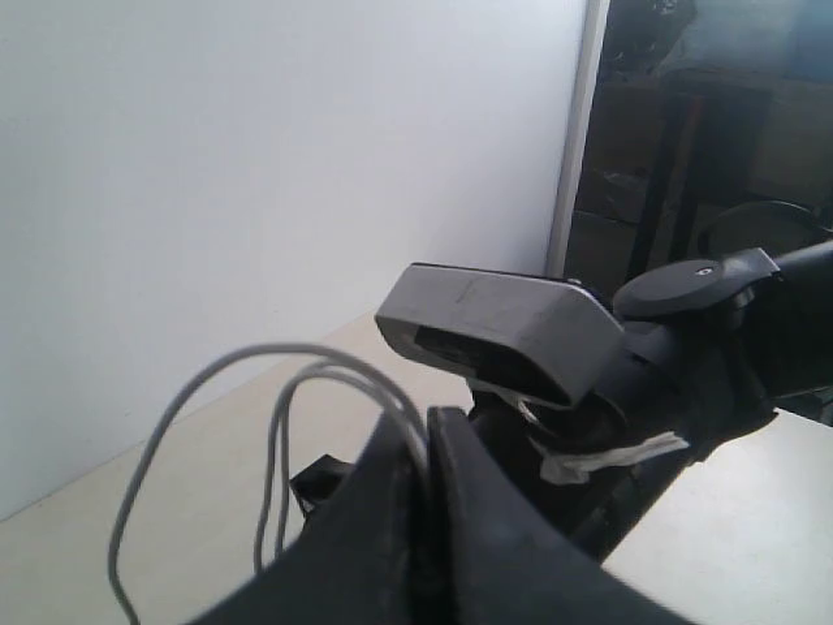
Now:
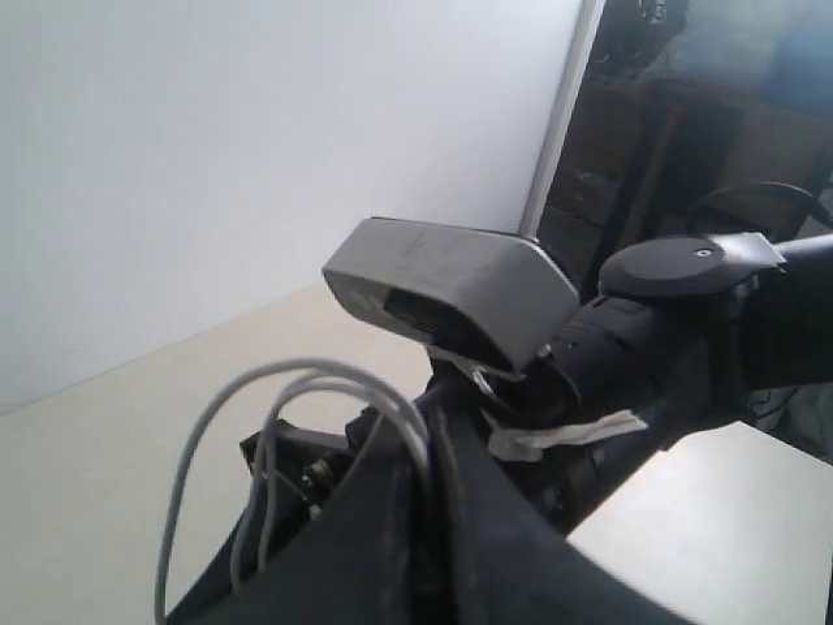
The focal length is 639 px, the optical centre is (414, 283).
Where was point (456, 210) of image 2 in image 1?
[484, 229]
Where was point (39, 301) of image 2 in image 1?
[96, 369]
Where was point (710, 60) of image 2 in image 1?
[726, 44]
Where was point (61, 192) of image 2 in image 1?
[106, 264]
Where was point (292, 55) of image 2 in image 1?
[307, 104]
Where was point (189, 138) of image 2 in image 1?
[219, 197]
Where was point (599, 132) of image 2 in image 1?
[622, 130]
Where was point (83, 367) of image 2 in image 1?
[143, 427]
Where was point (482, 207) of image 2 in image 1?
[510, 223]
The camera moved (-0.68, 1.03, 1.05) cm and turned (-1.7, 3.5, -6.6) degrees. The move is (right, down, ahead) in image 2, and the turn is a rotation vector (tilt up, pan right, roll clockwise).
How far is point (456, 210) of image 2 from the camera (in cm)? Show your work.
Same point in image 1: (484, 229)
Lens distortion: small
Corrected for the turn = (484, 229) rotated by (1.7, -3.5, 6.6) degrees = (452, 216)
Shift in y = 216 - 210 = 6 px, too small to triangulate
Depth ≈ 125.6 cm
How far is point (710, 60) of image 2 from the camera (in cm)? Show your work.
Same point in image 1: (726, 44)
Lens distortion: small
Corrected for the turn = (726, 44) rotated by (1.7, -3.5, 6.6) degrees = (708, 64)
Shift in y = 64 - 60 = 4 px, too small to triangulate
Depth ≈ 289.2 cm
